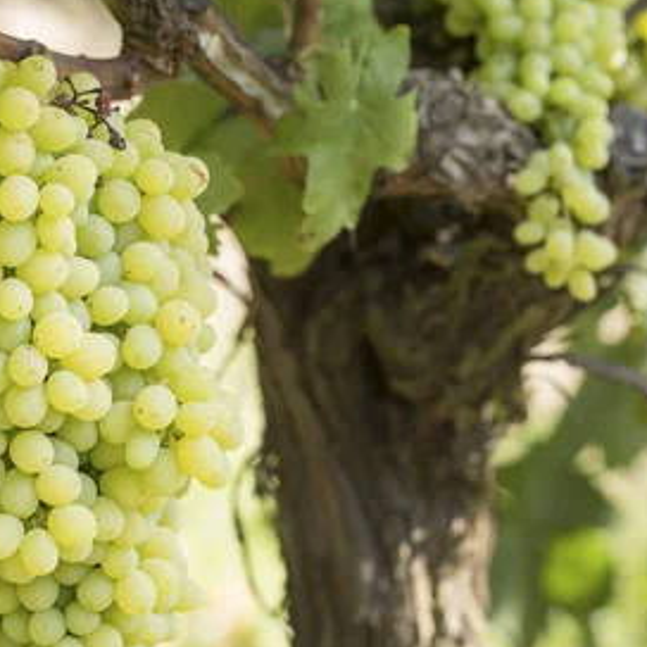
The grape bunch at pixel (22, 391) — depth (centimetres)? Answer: 81.2 centimetres
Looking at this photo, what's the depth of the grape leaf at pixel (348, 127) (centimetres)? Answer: 102.4 centimetres
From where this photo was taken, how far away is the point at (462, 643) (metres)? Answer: 1.305 metres
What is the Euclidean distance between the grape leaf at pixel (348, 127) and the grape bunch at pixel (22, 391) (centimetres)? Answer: 26.9 centimetres
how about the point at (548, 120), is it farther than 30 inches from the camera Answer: yep
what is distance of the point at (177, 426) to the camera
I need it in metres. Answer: 0.841 metres
